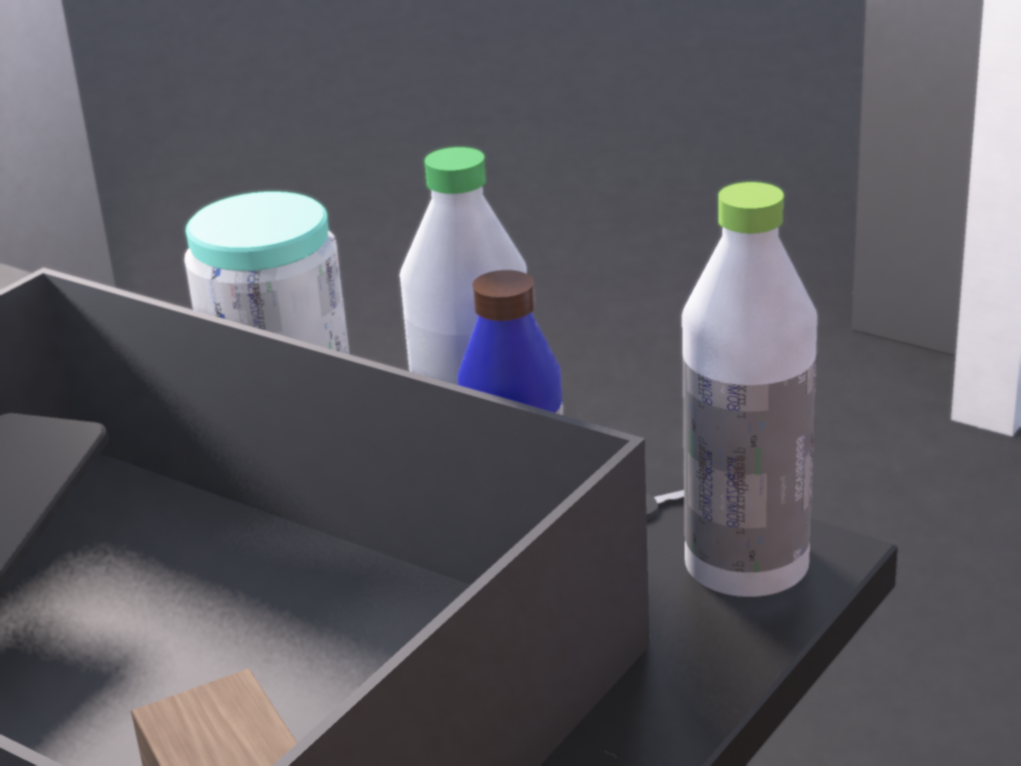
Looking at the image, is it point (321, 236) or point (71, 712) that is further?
point (321, 236)

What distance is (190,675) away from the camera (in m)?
0.85

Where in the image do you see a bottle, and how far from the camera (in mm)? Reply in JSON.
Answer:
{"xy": [749, 405], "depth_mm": 826}

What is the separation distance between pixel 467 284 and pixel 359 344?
204.5 cm

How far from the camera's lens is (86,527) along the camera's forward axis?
968mm

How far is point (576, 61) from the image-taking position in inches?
161.69

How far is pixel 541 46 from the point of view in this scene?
13.842 ft

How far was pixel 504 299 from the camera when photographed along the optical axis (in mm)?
826

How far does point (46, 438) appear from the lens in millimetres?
901

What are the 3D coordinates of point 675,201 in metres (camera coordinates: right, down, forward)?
(0.321, -0.352, 3.349)

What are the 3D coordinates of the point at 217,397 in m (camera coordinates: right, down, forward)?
(-0.161, 0.008, 0.950)

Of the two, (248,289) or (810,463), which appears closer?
(810,463)

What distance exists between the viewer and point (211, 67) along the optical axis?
13.863 feet

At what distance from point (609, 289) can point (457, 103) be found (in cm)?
103.3

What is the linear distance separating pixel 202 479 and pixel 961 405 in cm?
177.9

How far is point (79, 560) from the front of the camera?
940 millimetres

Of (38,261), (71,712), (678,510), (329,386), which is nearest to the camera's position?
(71,712)

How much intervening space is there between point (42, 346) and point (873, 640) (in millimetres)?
1389
